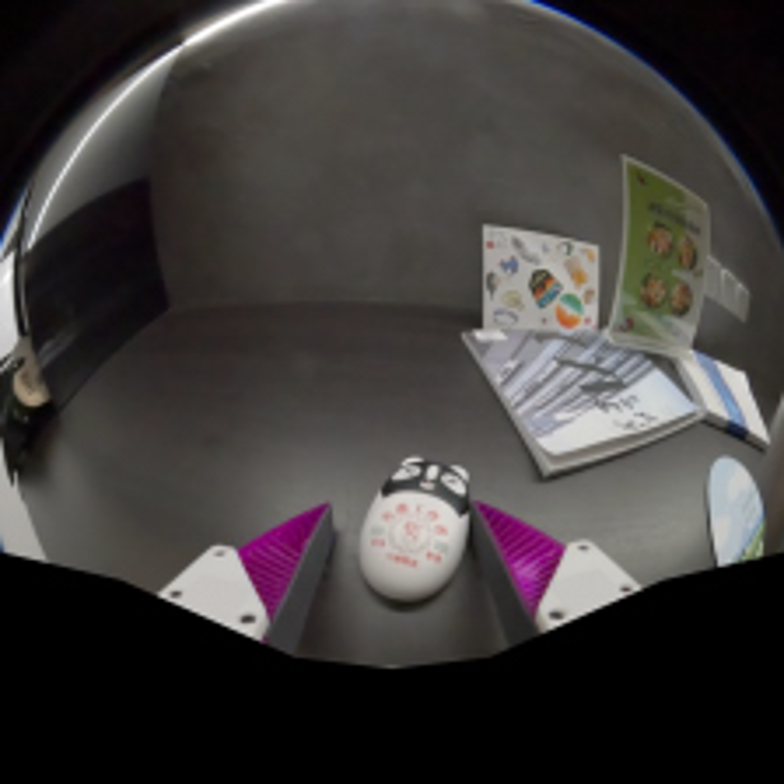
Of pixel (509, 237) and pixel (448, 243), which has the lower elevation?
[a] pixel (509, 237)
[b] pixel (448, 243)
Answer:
b
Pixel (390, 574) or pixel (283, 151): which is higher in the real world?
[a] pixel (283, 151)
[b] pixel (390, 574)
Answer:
a
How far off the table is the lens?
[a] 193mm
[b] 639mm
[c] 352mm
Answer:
a
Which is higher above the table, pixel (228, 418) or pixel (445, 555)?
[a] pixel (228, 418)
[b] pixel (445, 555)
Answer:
b
